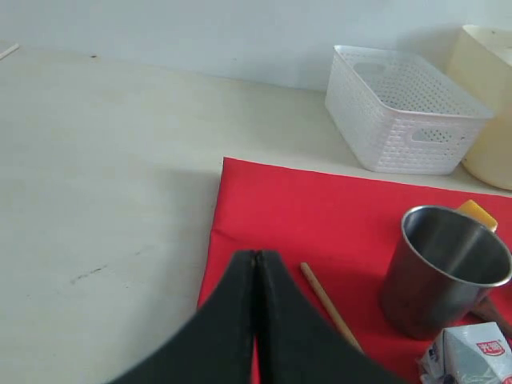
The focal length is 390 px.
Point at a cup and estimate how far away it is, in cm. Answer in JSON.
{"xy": [450, 260], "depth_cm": 31.9}
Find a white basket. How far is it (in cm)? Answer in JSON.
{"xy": [406, 120], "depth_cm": 44.1}
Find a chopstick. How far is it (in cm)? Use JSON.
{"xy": [308, 274], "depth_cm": 33.4}
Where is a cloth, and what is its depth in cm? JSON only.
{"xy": [337, 223], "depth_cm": 38.8}
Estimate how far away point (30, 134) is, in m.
0.453
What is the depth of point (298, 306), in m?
0.084
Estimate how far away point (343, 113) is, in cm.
54.7
